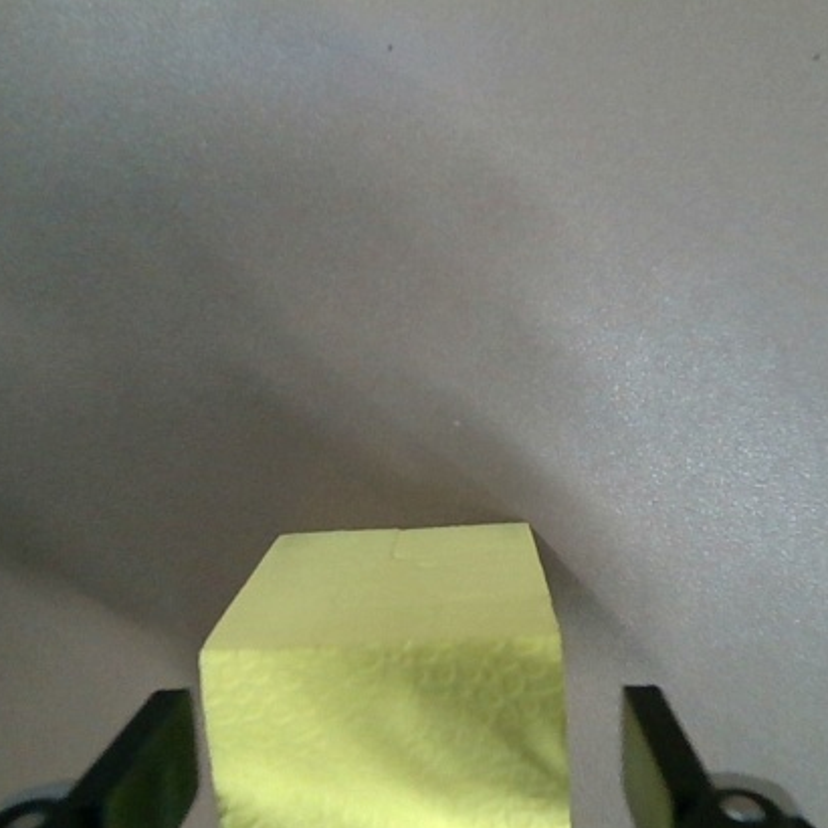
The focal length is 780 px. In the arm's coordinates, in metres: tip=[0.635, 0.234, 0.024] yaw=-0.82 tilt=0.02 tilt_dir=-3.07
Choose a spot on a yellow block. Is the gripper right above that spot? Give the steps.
Yellow block: at (394, 721)
Spot straight below the gripper: (409, 705)
Offset right in the image ~ 0.000 m
Offset up in the image ~ 0.018 m (measured parallel to the ground, though from here the point appears below the landing spot)
Image right, in the arm's axes = (cos(yaw), sin(yaw)) = (cos(-0.82), sin(-0.82)) = (0.682, -0.731)
Image up, in the arm's axes = (-sin(yaw), cos(yaw)) = (0.731, 0.682)
Move = offset right * image right + offset up * image up = 0.000 * (0.682, -0.731) + 0.018 * (0.731, 0.682) = (0.013, 0.012) m
Target = tip + move = (0.635, 0.234) + (0.013, 0.012) = (0.648, 0.246) m
Length of the move = sqrt(0.013**2 + 0.012**2) = 0.018 m
Lined up (within 0.02 m)? 0.018 < 0.02, so yes
